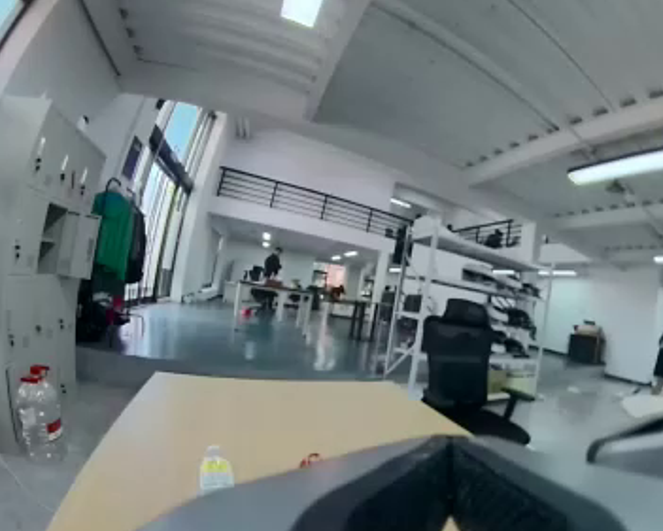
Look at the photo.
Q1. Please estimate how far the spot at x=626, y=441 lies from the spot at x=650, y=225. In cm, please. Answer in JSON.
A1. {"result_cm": 454.6}

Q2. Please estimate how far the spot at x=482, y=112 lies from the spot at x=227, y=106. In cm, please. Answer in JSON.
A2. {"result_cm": 215.6}

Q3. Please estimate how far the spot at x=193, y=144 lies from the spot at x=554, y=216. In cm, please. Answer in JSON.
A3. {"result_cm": 647.6}

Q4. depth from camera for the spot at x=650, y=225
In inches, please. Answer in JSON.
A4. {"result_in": 87.6}

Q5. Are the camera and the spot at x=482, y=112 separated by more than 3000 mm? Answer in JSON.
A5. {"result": false}

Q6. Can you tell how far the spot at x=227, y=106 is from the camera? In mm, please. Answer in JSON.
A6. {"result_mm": 2491}

